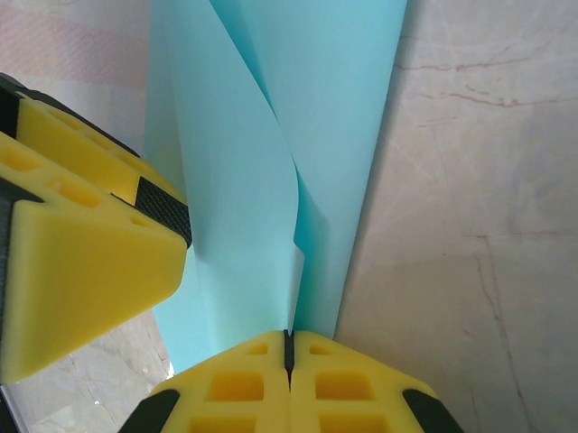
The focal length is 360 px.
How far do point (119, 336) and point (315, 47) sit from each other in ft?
0.51

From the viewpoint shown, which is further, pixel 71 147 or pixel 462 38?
pixel 71 147

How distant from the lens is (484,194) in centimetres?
6.4

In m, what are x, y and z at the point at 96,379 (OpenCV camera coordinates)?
(-0.105, 0.090, 0.196)

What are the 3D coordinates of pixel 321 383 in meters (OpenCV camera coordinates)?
(0.007, 0.033, 0.069)

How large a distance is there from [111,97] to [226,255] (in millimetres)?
90

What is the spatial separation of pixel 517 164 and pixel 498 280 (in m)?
0.02

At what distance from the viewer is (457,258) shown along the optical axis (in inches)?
2.69

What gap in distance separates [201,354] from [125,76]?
0.11m

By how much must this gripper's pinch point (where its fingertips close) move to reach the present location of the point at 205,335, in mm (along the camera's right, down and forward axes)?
(-29, 6, 31)

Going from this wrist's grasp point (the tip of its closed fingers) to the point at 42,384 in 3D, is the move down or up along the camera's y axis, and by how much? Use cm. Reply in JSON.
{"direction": "down", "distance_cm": 9.1}

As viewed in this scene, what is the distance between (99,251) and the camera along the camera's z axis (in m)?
0.07

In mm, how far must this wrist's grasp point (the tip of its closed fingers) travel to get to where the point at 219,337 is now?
32

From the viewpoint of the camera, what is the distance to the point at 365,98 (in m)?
0.07

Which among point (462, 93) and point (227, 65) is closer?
point (462, 93)

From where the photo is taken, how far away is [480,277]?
2.61 inches

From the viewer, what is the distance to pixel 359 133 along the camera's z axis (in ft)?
0.25

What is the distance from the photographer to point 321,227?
0.279 ft

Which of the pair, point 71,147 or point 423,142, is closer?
point 423,142

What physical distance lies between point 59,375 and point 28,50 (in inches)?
8.04

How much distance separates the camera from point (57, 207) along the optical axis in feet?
0.20

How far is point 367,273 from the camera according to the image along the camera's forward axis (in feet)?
0.27

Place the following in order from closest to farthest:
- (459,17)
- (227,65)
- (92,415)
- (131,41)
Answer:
(459,17)
(227,65)
(131,41)
(92,415)

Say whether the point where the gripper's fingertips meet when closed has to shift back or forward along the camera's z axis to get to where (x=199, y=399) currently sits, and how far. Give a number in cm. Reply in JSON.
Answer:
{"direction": "back", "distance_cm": 3.3}

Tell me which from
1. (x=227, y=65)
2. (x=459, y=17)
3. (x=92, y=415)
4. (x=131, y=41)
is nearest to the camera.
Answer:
(x=459, y=17)

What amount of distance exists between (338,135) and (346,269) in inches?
1.22

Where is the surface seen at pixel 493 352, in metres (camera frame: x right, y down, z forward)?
(0.039, 0.025, 0.066)
